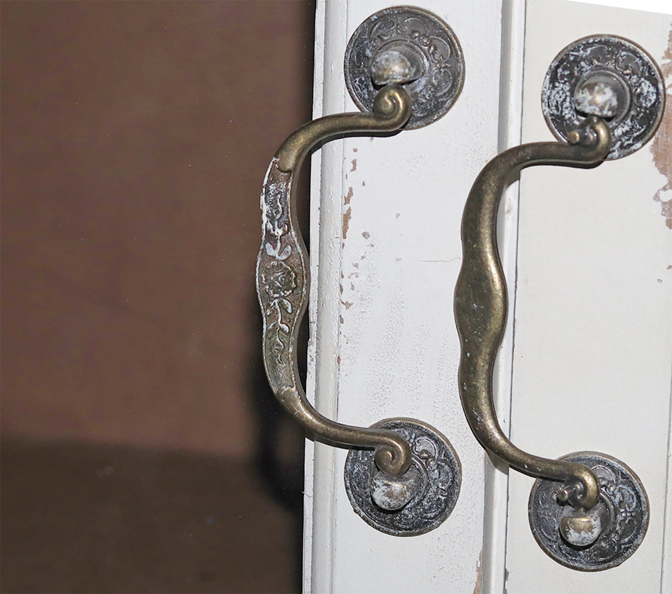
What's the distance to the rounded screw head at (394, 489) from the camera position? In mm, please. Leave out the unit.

264

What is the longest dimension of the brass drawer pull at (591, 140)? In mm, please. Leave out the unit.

117

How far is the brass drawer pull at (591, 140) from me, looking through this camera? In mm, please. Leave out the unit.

241

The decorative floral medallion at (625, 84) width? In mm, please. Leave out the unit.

27

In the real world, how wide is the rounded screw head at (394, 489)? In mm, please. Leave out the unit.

11

